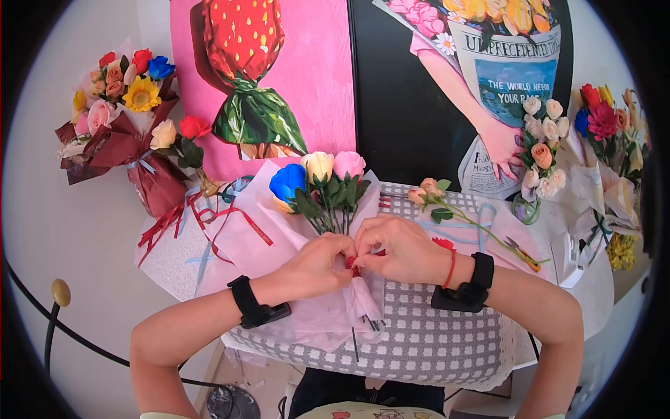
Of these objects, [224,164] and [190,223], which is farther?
[224,164]

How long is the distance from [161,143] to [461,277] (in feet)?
1.78

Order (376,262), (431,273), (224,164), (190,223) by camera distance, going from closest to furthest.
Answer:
(431,273) < (376,262) < (190,223) < (224,164)

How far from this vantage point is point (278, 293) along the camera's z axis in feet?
0.67

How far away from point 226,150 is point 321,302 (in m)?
0.41

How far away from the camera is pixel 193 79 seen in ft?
1.17

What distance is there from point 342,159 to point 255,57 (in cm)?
26.2

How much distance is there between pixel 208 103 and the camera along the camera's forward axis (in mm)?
392

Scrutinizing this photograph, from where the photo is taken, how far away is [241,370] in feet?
2.58

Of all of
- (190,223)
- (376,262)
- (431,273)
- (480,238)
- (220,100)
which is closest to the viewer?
(431,273)

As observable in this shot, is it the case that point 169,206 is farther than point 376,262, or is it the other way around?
point 169,206

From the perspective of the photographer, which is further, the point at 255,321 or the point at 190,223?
the point at 190,223

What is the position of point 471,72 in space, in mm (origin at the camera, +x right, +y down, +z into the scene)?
(238, -222, 252)

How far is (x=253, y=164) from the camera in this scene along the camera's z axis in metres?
0.47

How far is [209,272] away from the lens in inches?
12.74

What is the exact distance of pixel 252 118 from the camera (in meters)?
0.40

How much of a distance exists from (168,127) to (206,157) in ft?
0.59

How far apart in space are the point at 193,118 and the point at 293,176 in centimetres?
28.5

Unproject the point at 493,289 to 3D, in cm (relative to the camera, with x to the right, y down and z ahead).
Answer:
(16.1, 8.3, 15.4)

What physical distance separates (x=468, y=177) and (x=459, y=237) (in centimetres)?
14.3

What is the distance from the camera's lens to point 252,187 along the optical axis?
1.437 ft

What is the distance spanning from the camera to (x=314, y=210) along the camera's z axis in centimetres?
32.5

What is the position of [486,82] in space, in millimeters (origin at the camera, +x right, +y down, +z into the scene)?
(269, -210, 251)
